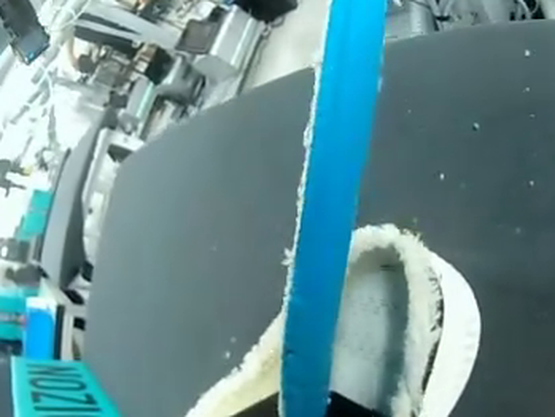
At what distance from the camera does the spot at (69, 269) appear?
41.0 inches
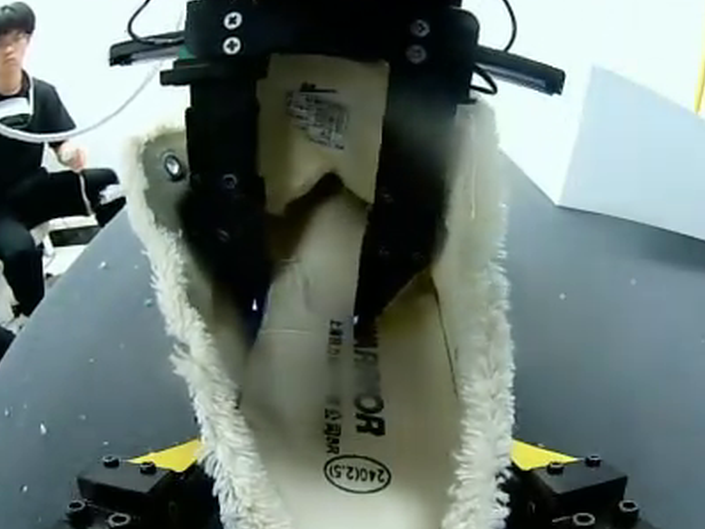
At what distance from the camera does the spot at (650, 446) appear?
4.3 inches
